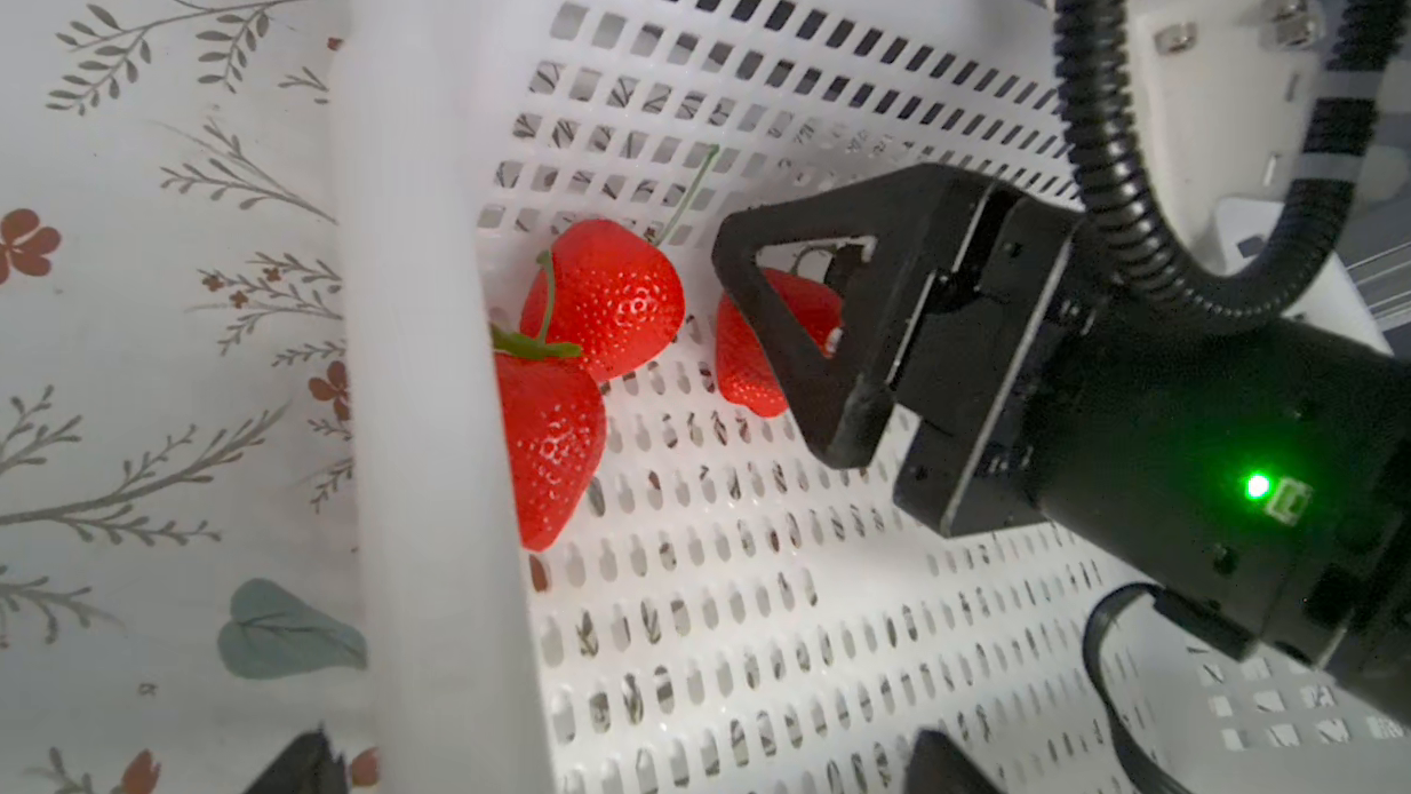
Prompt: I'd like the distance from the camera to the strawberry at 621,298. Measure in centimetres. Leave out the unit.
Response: 18.3

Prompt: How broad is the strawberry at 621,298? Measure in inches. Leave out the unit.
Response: 1.5

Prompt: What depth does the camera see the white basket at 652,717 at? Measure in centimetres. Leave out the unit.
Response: 19.2

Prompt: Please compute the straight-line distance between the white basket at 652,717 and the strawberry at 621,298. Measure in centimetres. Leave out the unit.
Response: 9.8

